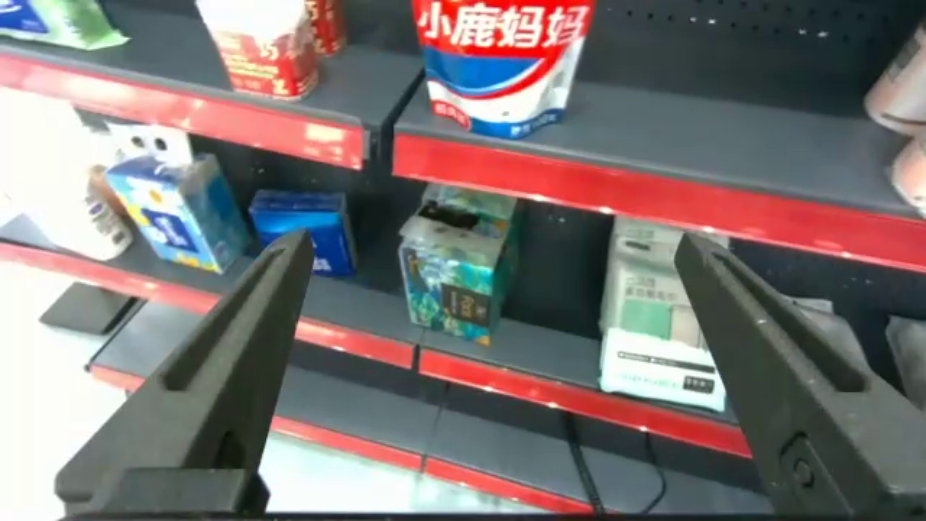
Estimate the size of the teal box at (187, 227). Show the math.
Physical size: about 18.4 cm
Edges: (157, 161), (207, 270)
Size in the image = sqrt((207 - 157)^2 + (270 - 161)^2) = 120 px
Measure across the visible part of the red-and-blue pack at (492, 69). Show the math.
Physical size: about 12.8 cm
Edges: (426, 69), (575, 69)
Size in the image = 575 - 426 = 149 px
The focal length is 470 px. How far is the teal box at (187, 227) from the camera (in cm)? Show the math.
Depth = focal length * physical size / size in the image = 470 * 18.4 / 120 = 72.1 cm
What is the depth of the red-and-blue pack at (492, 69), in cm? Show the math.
Depth = focal length * physical size / size in the image = 470 * 12.8 / 149 = 40.4 cm
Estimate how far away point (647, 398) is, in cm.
66.5
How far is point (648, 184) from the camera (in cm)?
40.2
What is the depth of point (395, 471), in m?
0.99
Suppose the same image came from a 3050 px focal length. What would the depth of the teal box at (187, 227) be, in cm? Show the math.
Depth = focal length * physical size / size in the image = 3050 * 18.4 / 120 = 467.7 cm
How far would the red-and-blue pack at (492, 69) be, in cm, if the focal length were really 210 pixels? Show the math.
Depth = focal length * physical size / size in the image = 210 * 12.8 / 149 = 18.0 cm
